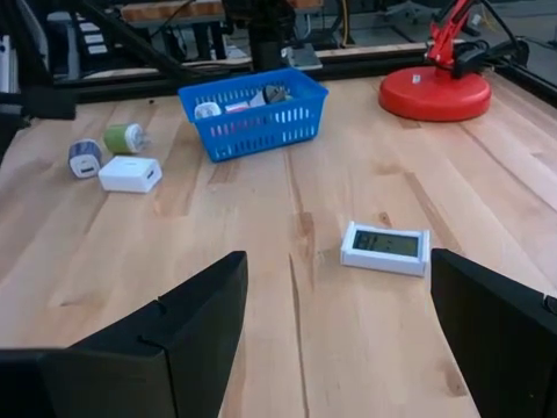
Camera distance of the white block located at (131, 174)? The depth is 14.5 in.
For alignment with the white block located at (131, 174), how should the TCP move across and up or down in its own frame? In gripper coordinates, pointing the fingers straight at the white block located at (131, 174) calls for a shift of 7.3 in left and 1.8 in down.
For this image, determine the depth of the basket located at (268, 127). The camera is 16.1 in from the basket located at (268, 127).
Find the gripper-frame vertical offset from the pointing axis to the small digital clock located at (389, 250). The gripper's vertical error to the small digital clock located at (389, 250), expressed in its own frame, is 2.8 in down.
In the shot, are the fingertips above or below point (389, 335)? The fingertips appear above point (389, 335) in the shot.
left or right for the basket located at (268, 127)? left
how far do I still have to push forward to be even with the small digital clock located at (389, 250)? I'd say 5.9 in.
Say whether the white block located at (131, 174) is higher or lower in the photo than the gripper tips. In the photo, the white block located at (131, 174) appears higher than the gripper tips.
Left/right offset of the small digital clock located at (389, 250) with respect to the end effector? 1.8 in right or so.
